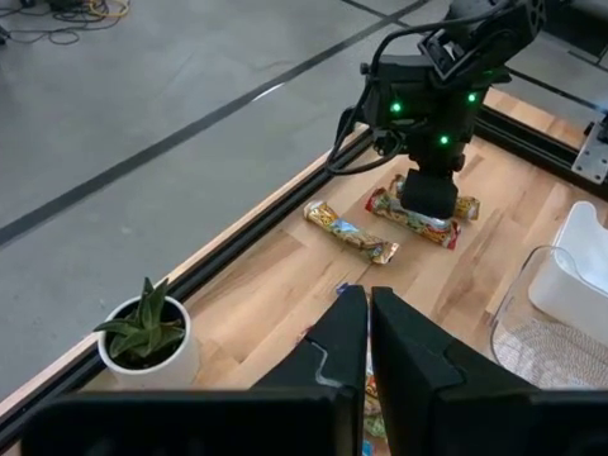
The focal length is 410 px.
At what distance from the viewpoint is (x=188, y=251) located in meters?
1.545

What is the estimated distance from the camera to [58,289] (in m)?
1.418

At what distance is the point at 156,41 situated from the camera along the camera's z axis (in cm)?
252.9

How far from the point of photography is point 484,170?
647 mm

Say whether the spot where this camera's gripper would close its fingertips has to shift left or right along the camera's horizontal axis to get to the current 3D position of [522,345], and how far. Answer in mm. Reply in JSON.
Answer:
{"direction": "right", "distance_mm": 231}

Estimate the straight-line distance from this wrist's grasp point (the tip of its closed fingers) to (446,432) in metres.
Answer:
0.056

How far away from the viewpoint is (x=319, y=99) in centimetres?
226.8

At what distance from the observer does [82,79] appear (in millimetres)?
2219

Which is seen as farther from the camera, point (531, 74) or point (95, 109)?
point (531, 74)

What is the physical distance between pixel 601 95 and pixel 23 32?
3575mm

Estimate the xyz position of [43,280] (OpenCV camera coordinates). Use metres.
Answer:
(-0.880, 0.179, 1.437)

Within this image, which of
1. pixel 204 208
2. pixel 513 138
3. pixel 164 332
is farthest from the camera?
pixel 204 208

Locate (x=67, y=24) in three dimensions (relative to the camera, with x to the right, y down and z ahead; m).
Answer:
(-1.428, -1.233, 2.572)

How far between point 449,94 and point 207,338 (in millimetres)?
356

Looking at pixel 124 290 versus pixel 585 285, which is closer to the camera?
pixel 585 285

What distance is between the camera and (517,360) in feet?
1.425

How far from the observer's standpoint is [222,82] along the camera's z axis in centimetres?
229.7

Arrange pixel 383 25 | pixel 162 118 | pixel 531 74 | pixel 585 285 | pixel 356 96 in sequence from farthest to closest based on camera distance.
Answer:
pixel 383 25
pixel 531 74
pixel 356 96
pixel 162 118
pixel 585 285

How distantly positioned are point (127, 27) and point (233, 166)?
1.452m

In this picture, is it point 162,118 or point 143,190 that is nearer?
point 143,190

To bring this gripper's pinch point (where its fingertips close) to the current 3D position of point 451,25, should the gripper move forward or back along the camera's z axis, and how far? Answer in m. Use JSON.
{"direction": "forward", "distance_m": 0.274}

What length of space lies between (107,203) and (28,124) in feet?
2.199

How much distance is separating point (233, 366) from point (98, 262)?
4.131 ft

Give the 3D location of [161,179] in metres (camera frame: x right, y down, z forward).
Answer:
(-0.602, -0.207, 1.783)

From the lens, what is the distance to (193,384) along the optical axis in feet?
1.335

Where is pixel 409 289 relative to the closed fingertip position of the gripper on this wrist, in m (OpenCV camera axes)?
(0.112, 0.055, 0.385)

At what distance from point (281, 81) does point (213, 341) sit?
7.024 feet
